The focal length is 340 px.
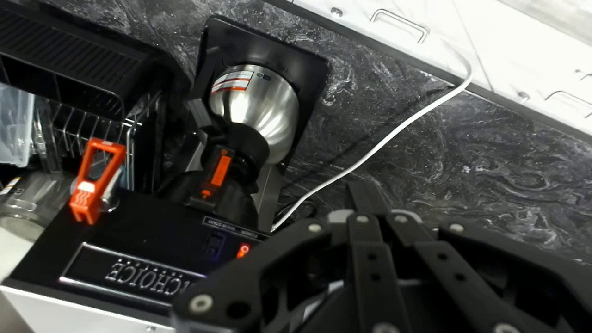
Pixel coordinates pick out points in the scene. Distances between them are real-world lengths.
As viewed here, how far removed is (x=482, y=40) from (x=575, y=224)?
0.505 meters

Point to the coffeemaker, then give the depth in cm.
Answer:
(138, 221), 30.3 cm

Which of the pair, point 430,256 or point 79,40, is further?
point 79,40

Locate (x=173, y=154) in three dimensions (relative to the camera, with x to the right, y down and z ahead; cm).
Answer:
(-30.2, -3.2, 81.7)

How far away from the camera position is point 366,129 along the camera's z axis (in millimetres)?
663

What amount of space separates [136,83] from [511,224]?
0.848 metres

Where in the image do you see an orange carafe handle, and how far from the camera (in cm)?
(97, 180), 27.1 cm

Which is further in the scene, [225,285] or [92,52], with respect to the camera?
[92,52]

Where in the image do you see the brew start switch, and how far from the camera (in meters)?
(214, 244), 0.316 meters

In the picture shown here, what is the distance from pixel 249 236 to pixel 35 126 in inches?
18.13

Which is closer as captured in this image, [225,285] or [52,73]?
[225,285]

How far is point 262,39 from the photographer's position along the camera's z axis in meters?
0.558

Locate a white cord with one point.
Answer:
(393, 134)

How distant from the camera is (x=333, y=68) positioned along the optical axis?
0.584 meters

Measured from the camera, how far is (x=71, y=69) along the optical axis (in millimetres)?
486

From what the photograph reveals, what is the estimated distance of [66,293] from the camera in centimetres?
25.1

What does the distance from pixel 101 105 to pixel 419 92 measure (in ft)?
1.725

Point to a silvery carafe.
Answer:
(259, 111)

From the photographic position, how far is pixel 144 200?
0.318m

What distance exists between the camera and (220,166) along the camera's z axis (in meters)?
0.362

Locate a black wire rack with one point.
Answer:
[70, 55]

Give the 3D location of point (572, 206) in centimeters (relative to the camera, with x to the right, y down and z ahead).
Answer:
(59.0, 8.4, 73.2)

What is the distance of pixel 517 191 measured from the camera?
28.53 inches
